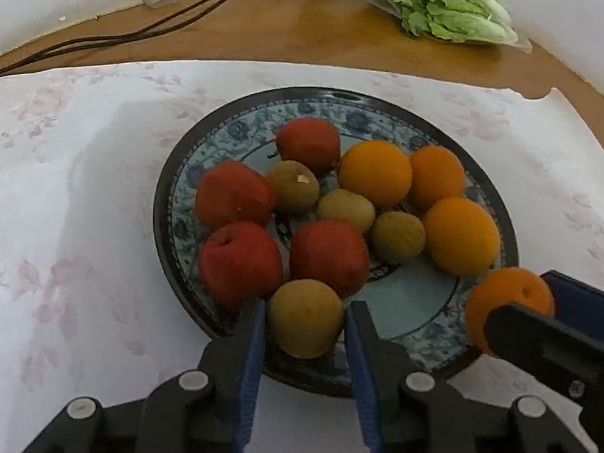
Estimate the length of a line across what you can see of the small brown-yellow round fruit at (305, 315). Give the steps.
Real size ≈ 2.6 cm
Opposite edges: (305, 279), (305, 359)
Size in the image = 359 - 279 = 80 px
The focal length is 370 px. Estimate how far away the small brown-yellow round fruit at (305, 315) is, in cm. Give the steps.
Distance from the camera = focal length * real size / size in the image = 370 * 2.6 / 80 = 12.0 cm
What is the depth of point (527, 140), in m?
0.263
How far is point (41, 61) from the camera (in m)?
0.251
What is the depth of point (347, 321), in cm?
11.4
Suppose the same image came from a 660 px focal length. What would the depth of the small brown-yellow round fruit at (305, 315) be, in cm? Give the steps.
Distance from the camera = focal length * real size / size in the image = 660 * 2.6 / 80 = 21.4 cm
